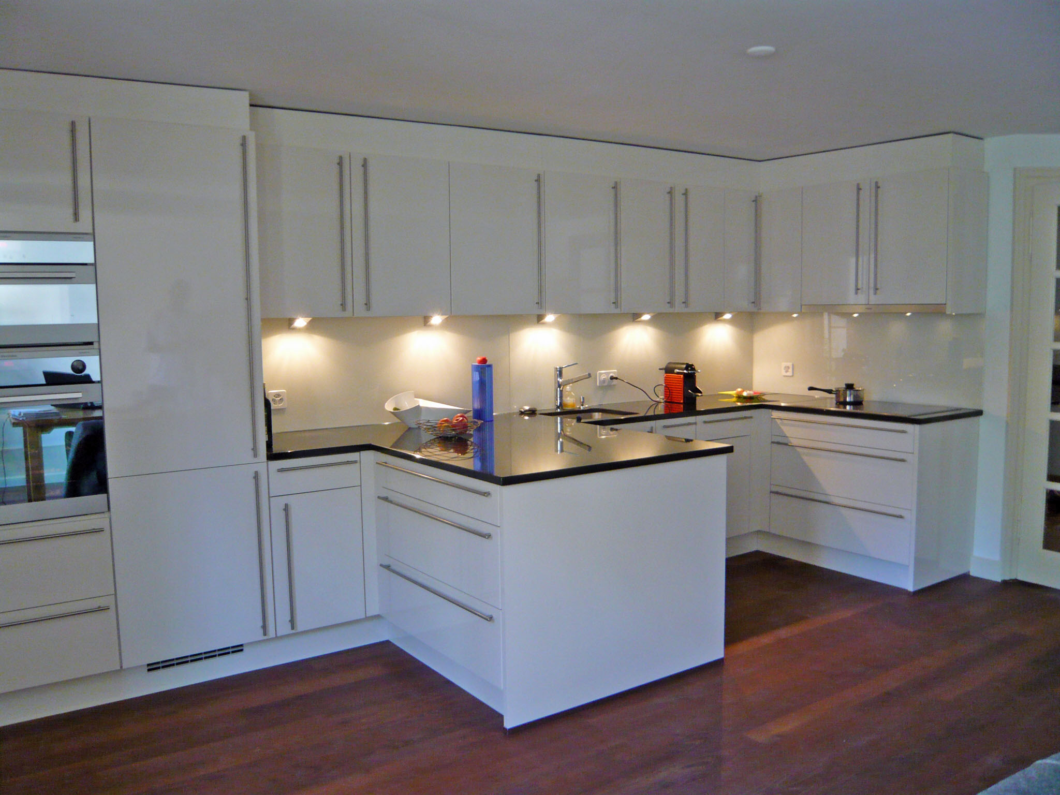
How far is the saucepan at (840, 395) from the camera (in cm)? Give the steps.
Edges: (808, 389), (863, 389)
True size ≈ 32.8 cm
Size in the image = 863 - 808 = 55 px
Focal length ≈ 860 px
Distance = focal length * true size / size in the image = 860 * 32.8 / 55 = 512.9 cm
